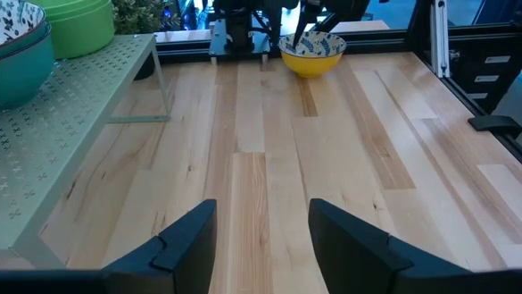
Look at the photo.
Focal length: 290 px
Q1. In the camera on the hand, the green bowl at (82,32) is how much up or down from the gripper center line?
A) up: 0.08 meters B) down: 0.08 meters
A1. A)

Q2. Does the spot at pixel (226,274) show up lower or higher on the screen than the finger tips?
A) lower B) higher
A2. A)

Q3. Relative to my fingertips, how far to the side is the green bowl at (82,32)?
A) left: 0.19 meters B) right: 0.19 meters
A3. A)

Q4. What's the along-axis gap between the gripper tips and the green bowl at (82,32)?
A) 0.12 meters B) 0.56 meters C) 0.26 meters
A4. C)

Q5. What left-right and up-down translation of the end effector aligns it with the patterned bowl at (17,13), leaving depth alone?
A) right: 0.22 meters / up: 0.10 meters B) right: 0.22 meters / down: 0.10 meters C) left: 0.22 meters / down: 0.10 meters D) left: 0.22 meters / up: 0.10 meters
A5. D)

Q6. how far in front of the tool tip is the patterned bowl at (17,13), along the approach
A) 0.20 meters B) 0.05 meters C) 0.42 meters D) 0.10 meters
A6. A)

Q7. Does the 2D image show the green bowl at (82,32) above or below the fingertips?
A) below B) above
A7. B)

